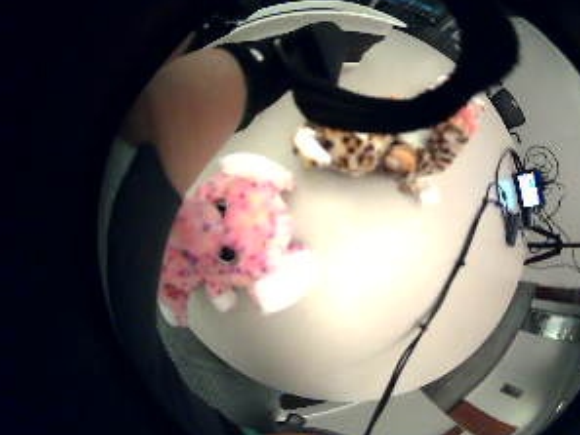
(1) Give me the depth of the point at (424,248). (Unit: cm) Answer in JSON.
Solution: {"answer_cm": 15}
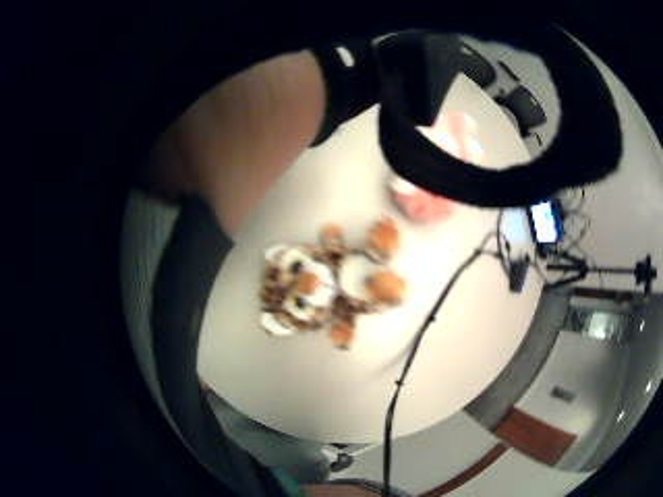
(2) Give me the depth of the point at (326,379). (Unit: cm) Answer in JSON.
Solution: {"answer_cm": 20}
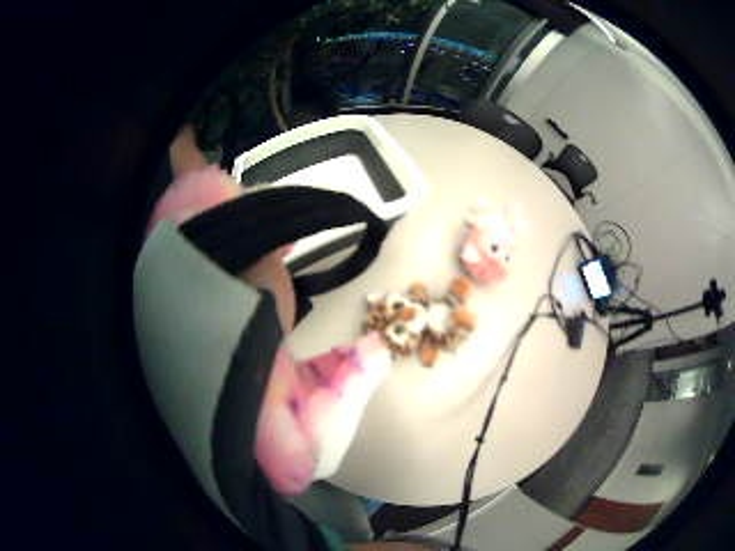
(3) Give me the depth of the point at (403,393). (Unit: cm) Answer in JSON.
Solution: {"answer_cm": 26}
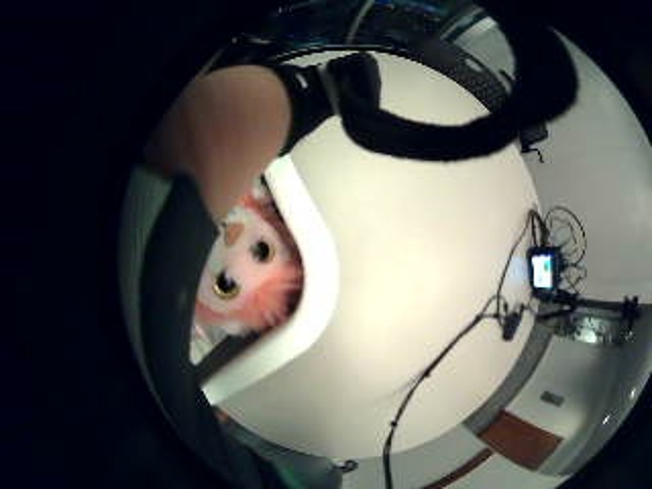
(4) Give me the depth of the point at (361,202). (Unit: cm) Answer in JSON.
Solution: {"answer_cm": 24}
